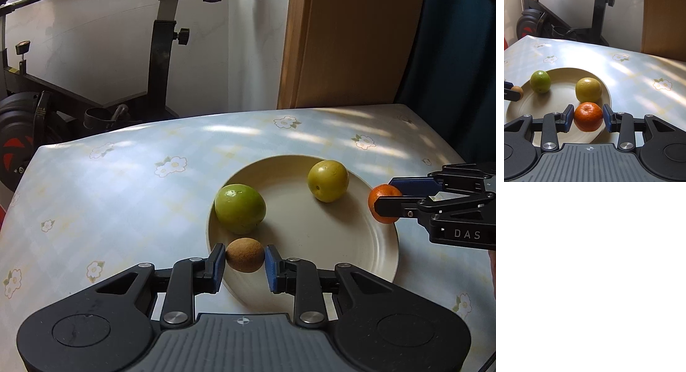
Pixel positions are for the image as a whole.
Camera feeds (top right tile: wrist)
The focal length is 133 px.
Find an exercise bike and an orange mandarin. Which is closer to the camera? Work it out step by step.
Exercise bike: pixel (554, 17), depth ≈ 85.2 cm
Orange mandarin: pixel (588, 117), depth ≈ 12.4 cm
Depths: 12.4 < 85.2
Closer to the camera: orange mandarin
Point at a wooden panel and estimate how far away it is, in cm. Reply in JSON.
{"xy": [682, 6], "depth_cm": 25.4}
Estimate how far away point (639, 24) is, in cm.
91.2
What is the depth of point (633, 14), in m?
0.880
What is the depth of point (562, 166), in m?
0.046
